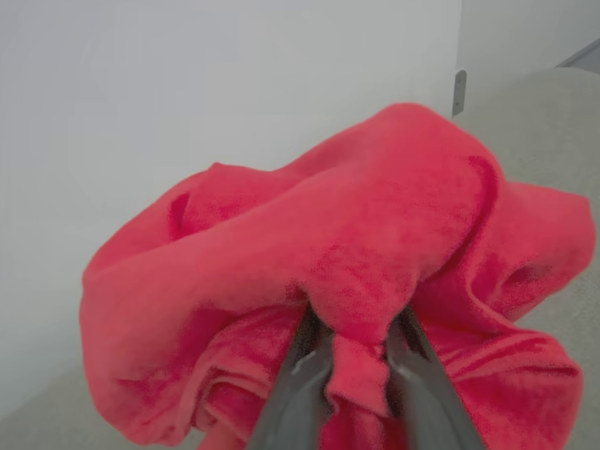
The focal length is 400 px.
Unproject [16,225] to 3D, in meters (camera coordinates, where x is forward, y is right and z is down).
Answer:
(0.459, -0.295, 0.001)

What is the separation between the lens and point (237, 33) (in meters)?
0.454

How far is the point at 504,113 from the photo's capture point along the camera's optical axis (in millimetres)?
553

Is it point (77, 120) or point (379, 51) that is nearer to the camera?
point (77, 120)

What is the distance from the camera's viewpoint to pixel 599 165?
1.474ft

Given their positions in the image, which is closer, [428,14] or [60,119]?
[60,119]

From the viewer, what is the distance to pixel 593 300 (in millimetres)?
343

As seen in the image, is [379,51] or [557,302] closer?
[557,302]

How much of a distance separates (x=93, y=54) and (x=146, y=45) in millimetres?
48

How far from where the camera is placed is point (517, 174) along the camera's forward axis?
0.459 metres

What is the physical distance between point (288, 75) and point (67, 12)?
0.231 meters

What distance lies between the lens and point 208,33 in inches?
17.37

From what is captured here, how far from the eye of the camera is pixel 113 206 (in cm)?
49.9

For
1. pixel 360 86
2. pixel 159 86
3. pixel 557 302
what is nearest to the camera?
pixel 557 302

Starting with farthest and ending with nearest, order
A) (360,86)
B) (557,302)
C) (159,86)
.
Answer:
1. (360,86)
2. (159,86)
3. (557,302)

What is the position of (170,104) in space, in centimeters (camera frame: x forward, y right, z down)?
(46.4, -13.9, -13.0)

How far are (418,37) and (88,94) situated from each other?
0.431 meters

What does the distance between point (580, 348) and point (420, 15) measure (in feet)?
1.562

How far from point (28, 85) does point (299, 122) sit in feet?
0.960

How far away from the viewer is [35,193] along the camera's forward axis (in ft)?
1.477

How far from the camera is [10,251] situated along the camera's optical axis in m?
0.470

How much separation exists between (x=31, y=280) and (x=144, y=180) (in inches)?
6.83

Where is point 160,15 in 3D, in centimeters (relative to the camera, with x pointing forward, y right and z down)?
(41.2, -13.2, -20.1)
